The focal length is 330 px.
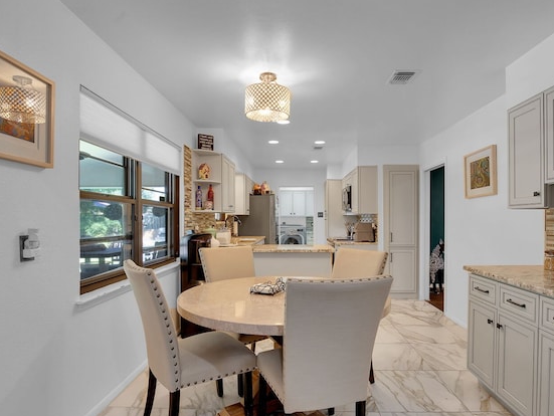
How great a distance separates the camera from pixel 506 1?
1.71 meters

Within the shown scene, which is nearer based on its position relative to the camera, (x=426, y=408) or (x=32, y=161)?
(x=32, y=161)

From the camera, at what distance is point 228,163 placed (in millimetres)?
4403

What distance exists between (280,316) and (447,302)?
127 inches

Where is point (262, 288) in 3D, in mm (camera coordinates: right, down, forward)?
(-87, 516, 2079)

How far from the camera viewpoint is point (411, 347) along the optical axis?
304 cm

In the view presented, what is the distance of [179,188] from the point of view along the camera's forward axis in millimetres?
3578

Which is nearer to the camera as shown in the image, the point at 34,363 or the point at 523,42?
the point at 34,363

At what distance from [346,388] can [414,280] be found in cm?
379

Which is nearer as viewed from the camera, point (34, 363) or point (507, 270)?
point (34, 363)

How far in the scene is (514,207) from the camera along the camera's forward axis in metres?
2.25

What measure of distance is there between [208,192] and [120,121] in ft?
5.86

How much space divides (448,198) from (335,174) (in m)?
3.34

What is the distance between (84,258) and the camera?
89.5 inches

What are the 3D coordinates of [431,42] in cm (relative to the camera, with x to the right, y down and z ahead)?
(101, -107, 213)

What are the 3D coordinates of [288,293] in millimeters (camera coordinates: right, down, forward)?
(45, 343, 1297)

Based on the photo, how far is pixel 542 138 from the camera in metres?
1.99

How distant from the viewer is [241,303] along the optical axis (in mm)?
1838

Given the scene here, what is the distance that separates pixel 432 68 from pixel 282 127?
209cm

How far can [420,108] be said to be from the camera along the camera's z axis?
11.0 ft

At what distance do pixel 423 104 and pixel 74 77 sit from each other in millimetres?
2922
